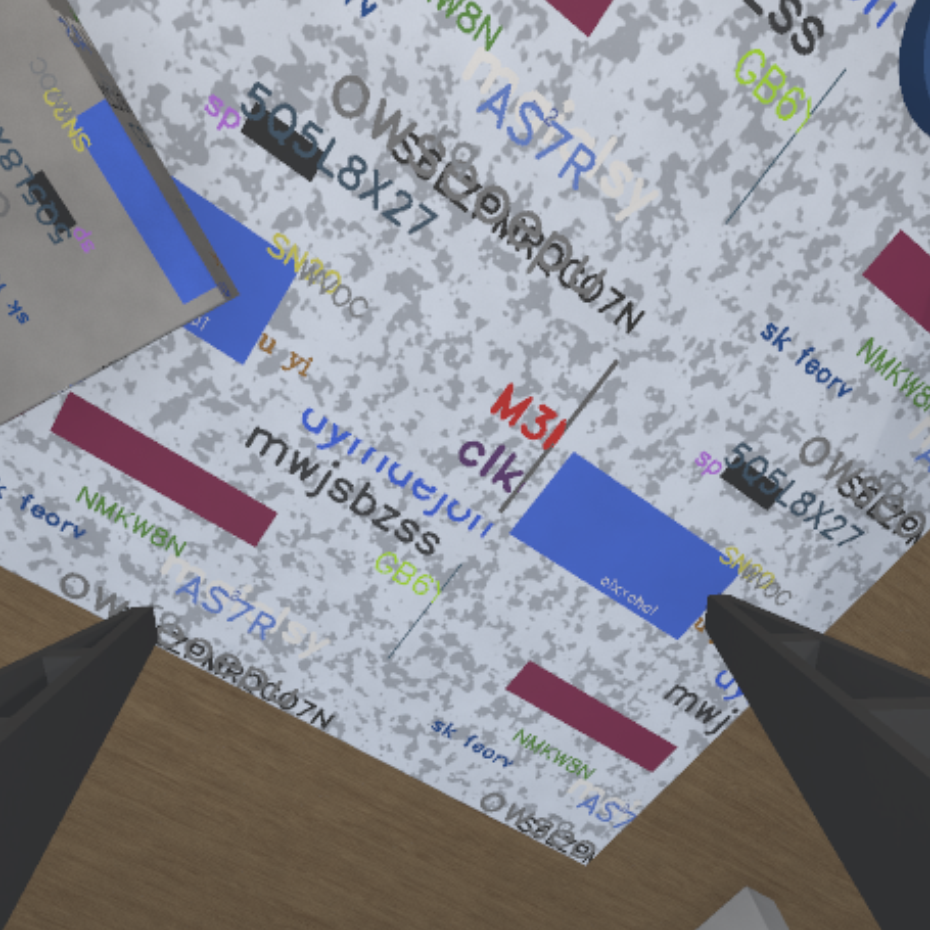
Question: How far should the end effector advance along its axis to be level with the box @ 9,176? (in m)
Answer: 0.236

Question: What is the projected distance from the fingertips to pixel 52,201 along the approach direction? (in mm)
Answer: 237

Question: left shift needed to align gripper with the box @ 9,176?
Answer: Yes

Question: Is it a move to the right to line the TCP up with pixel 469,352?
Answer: Yes

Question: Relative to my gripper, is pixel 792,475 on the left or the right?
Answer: right

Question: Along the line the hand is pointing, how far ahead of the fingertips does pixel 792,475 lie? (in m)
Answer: 0.280

